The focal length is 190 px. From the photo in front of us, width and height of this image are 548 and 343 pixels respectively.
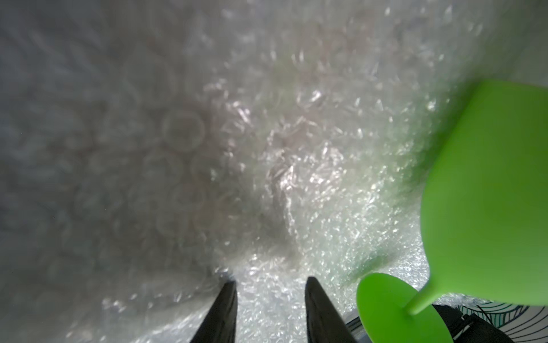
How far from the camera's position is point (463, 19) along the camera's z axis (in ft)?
0.23

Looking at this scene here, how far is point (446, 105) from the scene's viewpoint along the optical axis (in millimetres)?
91

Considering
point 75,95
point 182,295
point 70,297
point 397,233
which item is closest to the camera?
point 75,95

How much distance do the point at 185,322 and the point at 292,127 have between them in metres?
0.10

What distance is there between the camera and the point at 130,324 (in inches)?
3.03

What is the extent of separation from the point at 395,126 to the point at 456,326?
48.6 cm

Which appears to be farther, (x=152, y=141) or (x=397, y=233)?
(x=397, y=233)

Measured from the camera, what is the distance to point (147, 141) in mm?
49

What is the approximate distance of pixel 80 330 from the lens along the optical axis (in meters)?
0.07

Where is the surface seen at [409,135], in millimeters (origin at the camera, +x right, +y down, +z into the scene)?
(67, -18, 92)

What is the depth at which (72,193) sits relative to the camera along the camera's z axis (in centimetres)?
4.8

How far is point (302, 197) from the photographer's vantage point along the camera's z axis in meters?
0.08

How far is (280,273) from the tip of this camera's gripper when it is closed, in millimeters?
14

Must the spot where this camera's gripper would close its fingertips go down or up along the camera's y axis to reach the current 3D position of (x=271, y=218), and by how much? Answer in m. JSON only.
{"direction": "up", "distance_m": 0.033}

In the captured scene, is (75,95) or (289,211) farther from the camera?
(289,211)

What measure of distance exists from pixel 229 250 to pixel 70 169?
5.6 cm

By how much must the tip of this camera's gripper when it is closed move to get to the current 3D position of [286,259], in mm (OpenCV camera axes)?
(9, -8, 8)

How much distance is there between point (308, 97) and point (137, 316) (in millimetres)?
101

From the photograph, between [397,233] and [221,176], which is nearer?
[221,176]

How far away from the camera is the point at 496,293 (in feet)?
0.30

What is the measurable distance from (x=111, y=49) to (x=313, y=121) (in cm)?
5.5

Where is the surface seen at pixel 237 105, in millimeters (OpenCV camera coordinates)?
(-9, -18, 53)

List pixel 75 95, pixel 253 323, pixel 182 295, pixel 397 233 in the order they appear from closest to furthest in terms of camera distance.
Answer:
pixel 75 95 → pixel 182 295 → pixel 253 323 → pixel 397 233

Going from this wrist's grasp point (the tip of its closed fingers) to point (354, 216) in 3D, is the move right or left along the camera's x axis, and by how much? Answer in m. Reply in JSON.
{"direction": "right", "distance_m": 0.049}

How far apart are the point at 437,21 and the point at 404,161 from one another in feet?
0.19

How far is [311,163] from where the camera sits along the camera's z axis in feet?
0.25

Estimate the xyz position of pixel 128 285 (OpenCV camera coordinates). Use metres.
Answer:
(-0.050, 0.037, 0.068)
